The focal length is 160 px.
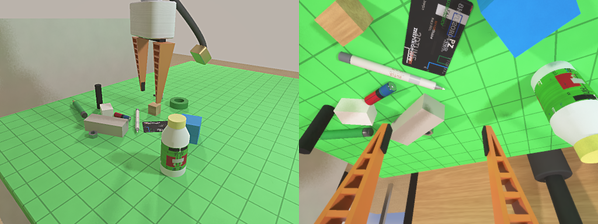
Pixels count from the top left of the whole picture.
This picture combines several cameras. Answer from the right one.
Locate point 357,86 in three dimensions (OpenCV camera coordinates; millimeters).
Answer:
(-125, -35, 223)

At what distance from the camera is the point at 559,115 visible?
0.157 metres

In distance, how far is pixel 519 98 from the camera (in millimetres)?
238

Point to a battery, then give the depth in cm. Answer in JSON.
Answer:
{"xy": [380, 93], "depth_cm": 21.4}

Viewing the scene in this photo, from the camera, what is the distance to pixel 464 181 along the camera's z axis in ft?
1.982

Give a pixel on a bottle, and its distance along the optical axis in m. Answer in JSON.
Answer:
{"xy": [568, 106], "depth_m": 0.152}

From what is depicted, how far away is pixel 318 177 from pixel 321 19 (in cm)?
59.6

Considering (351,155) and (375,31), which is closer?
(375,31)

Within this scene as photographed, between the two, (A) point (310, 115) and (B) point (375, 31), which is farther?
(A) point (310, 115)

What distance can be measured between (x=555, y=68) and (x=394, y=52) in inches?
7.17

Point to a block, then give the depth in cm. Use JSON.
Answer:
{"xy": [526, 19], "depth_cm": 11.3}

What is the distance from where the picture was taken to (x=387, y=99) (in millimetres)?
242

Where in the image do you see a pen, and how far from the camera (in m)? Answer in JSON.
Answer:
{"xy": [388, 71], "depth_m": 0.192}

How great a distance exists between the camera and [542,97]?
0.606 feet

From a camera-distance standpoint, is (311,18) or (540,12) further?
(311,18)

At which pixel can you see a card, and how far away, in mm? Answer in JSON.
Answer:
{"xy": [434, 33], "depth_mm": 167}

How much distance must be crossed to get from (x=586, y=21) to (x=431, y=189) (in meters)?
0.651

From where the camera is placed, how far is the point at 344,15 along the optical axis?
0.426 ft

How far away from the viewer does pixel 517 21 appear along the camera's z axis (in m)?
0.114

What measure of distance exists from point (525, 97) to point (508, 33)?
138mm

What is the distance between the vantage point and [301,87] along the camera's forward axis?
22.6 centimetres

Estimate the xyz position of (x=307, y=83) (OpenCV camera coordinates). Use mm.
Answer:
(-191, -38, 220)
